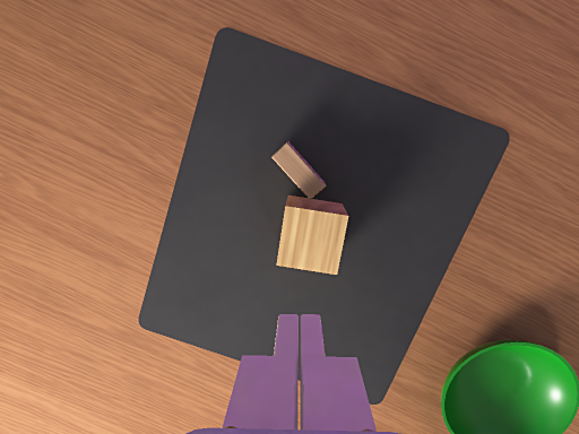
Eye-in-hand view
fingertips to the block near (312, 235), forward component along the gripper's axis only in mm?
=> 118 mm
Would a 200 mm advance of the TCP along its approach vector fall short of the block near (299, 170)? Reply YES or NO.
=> NO
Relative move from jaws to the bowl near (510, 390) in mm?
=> Right 214 mm, down 159 mm, forward 168 mm
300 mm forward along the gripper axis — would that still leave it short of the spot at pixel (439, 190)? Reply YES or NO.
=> NO
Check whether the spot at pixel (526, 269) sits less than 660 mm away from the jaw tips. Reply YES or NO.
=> YES
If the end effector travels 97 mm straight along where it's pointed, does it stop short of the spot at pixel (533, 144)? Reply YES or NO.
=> YES
